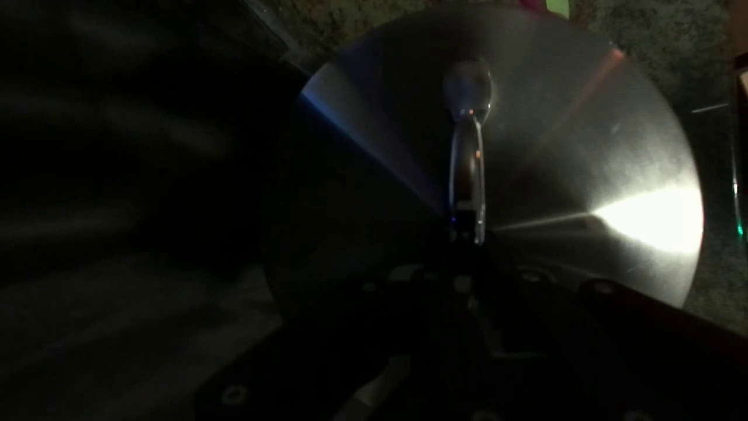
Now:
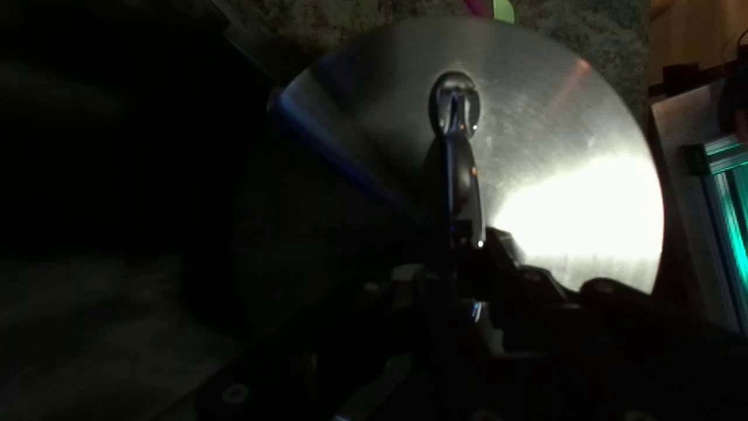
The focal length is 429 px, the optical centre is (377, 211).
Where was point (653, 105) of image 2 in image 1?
[742, 76]
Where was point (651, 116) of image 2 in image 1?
[741, 87]
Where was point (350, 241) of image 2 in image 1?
[384, 235]
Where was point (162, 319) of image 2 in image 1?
[244, 326]
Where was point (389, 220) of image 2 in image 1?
[419, 212]
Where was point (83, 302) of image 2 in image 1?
[176, 310]
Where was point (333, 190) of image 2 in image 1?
[364, 188]
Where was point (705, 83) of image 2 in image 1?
out of view
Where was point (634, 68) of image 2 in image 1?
[714, 36]
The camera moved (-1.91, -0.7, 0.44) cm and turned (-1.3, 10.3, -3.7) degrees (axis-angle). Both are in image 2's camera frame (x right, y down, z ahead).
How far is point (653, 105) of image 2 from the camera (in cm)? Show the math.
Same point in image 1: (742, 76)
Lens distortion: small
Without the rotation = (742, 76) rotated by (1.3, -10.3, 3.7) degrees = (634, 101)
Shift in x = 634 - 653 = -19 px
Pixels from centre = 634 - 377 = 257 px
Depth = (focal length * move right - pixels from centre * move ahead) / shift = (429 * (-1.91) - 257 * 0.44) / (-19) = (-819.39 - 113.08) / (-19) = -932.47 / (-19) = 49.1 cm
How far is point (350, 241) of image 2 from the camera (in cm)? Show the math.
Same point in image 1: (384, 235)
Lens distortion: small
Without the rotation = (384, 235) rotated by (1.3, -10.3, 3.7) degrees = (305, 223)
Shift in x = 305 - 350 = -45 px
Pixels from centre = 305 - 377 = -72 px
Depth = (focal length * move right - pixels from centre * move ahead) / shift = (429 * (-1.91) - (-72) * 0.44) / (-45) = (-819.39 - (-31.68)) / (-45) = -787.71 / (-45) = 17.5 cm
